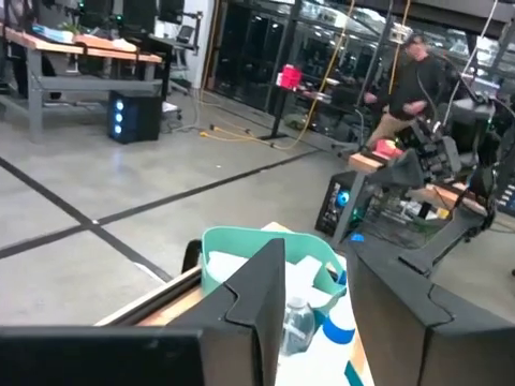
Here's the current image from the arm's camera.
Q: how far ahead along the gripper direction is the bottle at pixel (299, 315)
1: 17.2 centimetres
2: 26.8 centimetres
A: 2
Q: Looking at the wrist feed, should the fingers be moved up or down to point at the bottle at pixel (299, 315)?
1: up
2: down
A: 2
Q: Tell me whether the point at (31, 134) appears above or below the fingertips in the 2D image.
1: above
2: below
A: 1
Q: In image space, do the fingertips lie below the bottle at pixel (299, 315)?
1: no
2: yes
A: 1
